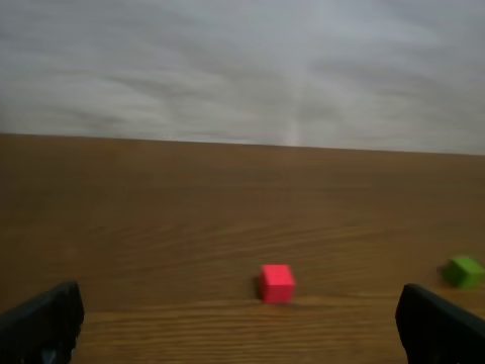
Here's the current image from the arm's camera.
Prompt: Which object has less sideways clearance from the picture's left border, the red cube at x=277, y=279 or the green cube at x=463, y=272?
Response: the red cube

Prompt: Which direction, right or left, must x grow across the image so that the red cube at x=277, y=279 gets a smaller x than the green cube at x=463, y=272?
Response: right

